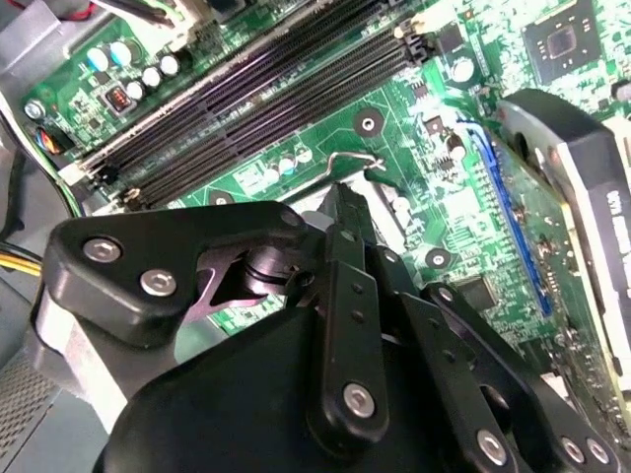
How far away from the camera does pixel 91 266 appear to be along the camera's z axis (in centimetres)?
6.9

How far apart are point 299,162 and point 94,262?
110 mm

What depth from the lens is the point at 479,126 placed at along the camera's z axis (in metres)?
0.138

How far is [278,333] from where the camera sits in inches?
3.07

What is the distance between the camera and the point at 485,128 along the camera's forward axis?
14.1cm

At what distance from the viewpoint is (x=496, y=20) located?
13.4cm

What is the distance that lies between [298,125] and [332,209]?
0.038 m

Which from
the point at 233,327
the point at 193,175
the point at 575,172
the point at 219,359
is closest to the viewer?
the point at 219,359

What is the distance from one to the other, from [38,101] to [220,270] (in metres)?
0.128

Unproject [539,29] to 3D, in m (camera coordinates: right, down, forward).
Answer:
(0.078, -0.071, 0.134)

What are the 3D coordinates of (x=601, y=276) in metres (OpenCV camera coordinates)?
(0.075, 0.011, 0.101)

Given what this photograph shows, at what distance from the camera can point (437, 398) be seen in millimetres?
73

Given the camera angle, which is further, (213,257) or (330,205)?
(330,205)

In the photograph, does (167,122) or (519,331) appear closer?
(167,122)

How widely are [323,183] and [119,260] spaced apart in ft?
0.360

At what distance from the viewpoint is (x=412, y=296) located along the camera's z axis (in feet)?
0.342

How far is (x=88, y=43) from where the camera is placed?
149mm

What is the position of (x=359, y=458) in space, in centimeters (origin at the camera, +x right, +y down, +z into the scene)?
(0.7, 3.6, 6.2)

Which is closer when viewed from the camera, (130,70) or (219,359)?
(219,359)

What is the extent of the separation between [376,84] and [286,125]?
3.8 centimetres

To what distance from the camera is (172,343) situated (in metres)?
0.078

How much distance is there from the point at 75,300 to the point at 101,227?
16 millimetres

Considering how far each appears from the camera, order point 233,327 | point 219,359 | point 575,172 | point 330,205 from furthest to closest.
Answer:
point 233,327, point 330,205, point 575,172, point 219,359
